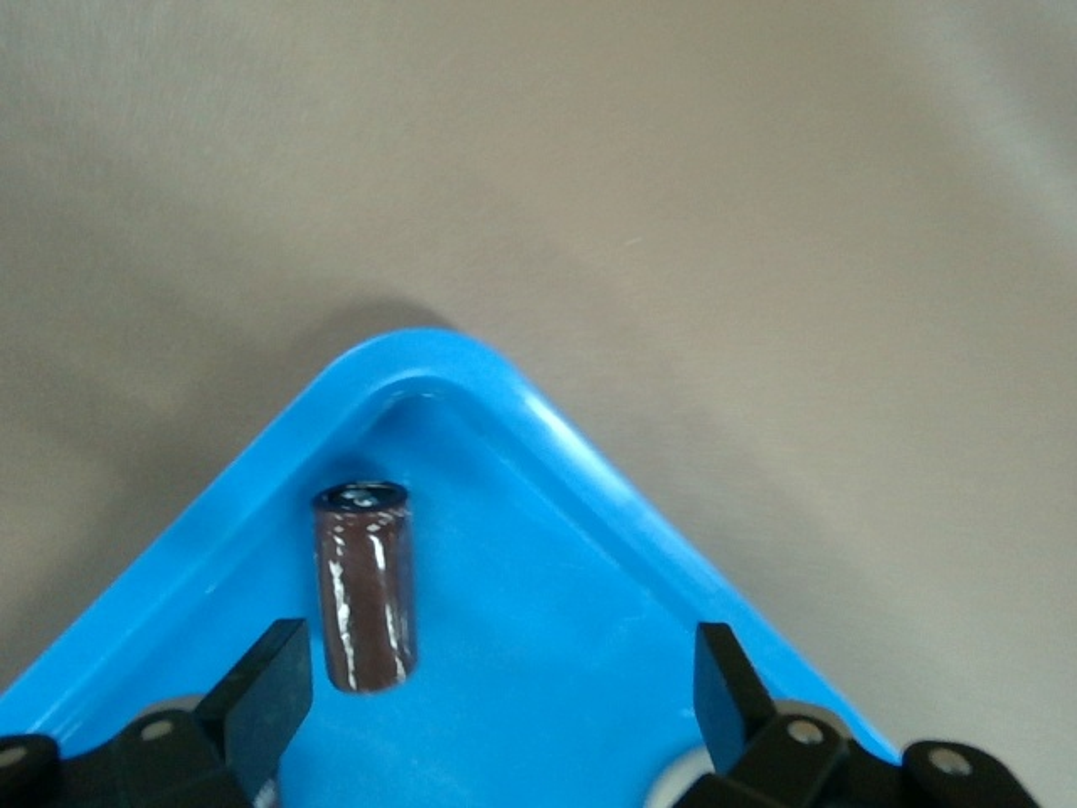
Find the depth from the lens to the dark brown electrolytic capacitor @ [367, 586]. around 19.2cm
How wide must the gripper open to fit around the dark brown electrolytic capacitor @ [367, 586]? around 2.8cm
